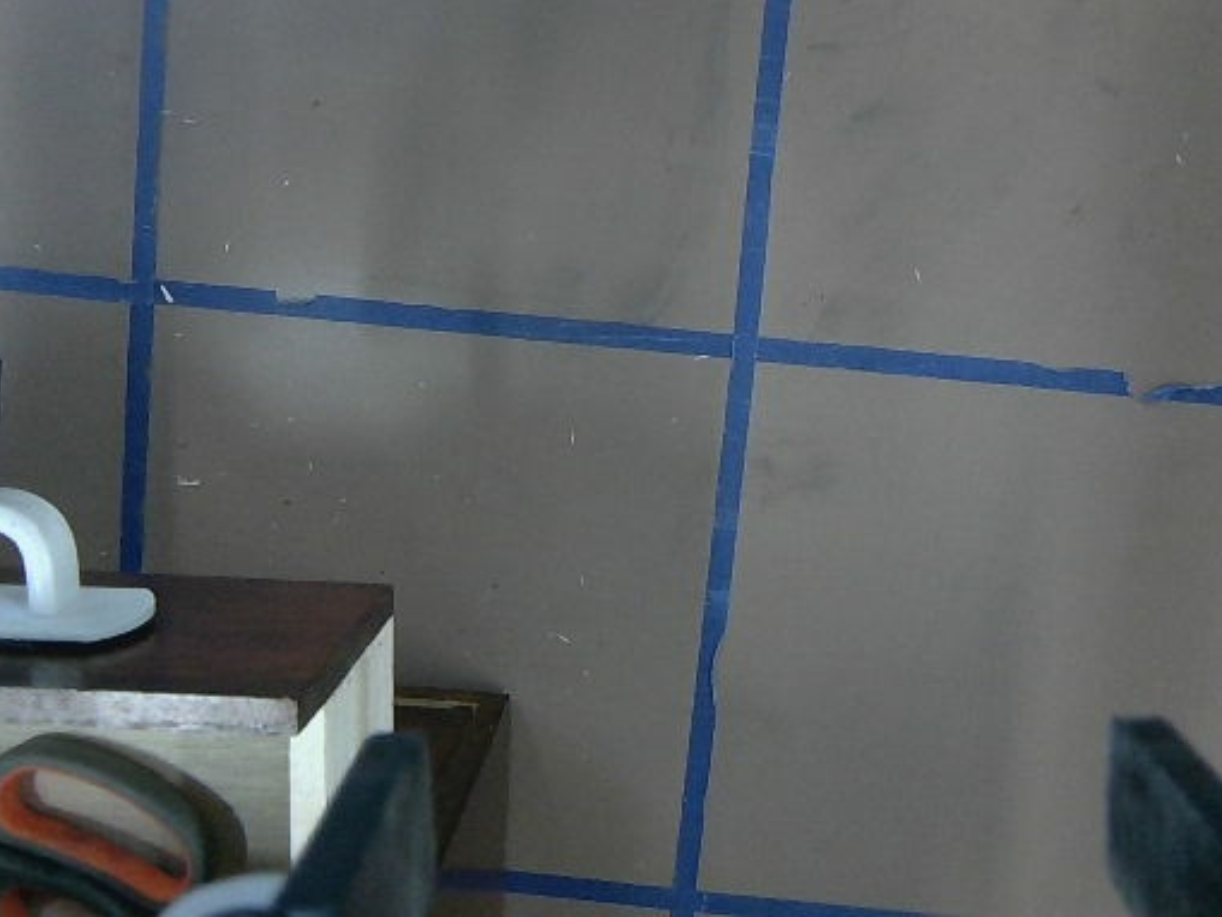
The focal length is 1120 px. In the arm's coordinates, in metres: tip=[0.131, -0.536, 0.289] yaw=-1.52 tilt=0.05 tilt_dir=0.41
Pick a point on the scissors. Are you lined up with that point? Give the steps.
Scissors: pixel (66, 819)
Where the gripper would land: (726, 447)
Offset right in the picture ≈ -0.175 m
Offset up in the picture ≈ -0.068 m
Picture right, in the arm's axes = (cos(yaw), sin(yaw)) = (cos(-1.52), sin(-1.52)) = (0.051, -0.999)
Picture up, in the arm's axes = (-sin(yaw), cos(yaw)) = (0.999, 0.051)
Move = offset right × picture right + offset up × picture up = -0.175 × (0.051, -0.999) + (-0.068) × (0.999, 0.051) = (-0.077, 0.171) m
Goal = tip + move = (0.131, -0.536) + (-0.077, 0.171) = (0.054, -0.365) m
Length of the move = √((-0.077)² + 0.171²) = 0.188 m
Lined up (within 0.02 m)? 0.188 ≥ 0.02, so no
